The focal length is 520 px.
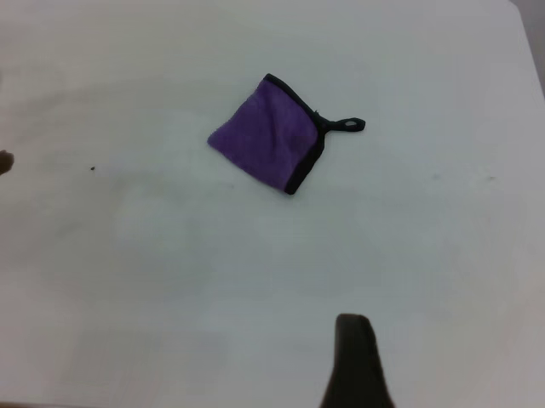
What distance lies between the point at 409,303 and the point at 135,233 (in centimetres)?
27.9

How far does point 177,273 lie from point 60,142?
0.215m

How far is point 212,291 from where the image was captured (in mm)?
498

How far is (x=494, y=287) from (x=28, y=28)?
0.639 metres

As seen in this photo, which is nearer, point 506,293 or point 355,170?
point 506,293

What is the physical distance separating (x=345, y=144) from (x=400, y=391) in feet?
0.894

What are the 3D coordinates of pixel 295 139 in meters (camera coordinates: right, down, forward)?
(0.032, -0.077, 0.582)

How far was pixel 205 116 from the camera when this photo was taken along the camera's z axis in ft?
1.999

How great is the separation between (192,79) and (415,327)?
0.388 meters

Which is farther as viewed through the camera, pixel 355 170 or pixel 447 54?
pixel 447 54

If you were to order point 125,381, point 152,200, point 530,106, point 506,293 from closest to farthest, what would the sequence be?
point 125,381
point 506,293
point 152,200
point 530,106

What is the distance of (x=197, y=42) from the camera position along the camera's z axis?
0.672m

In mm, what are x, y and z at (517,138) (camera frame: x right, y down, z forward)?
(286, -80, 599)

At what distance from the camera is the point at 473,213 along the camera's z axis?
1.794ft

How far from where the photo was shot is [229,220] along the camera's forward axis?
53.8 cm

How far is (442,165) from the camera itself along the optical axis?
0.578 m

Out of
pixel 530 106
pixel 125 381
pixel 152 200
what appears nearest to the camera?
pixel 125 381

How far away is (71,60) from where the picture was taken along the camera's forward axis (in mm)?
653

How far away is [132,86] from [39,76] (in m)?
0.114

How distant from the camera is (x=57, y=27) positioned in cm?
68.2

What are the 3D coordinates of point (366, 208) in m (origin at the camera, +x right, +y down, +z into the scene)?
(0.104, 0.000, 0.548)

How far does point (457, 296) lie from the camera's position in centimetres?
49.9

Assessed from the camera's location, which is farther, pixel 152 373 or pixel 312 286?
pixel 312 286
